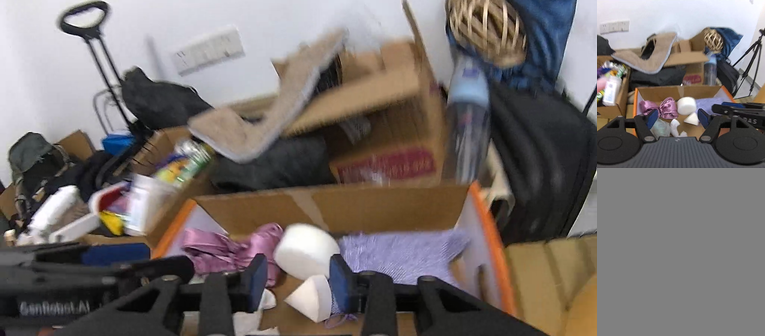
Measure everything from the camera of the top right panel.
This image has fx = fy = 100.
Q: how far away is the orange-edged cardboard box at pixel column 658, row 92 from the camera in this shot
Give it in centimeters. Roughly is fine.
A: 30 centimeters from the camera.
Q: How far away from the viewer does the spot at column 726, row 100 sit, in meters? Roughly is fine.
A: About 0.34 meters.
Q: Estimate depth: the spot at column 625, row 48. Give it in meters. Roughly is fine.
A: The camera is 0.65 meters from the spot at column 625, row 48.
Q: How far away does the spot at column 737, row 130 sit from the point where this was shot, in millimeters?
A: I'd say 62 millimeters.
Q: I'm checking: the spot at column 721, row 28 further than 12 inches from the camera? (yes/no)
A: Yes
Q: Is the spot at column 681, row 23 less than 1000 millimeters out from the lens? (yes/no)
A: Yes
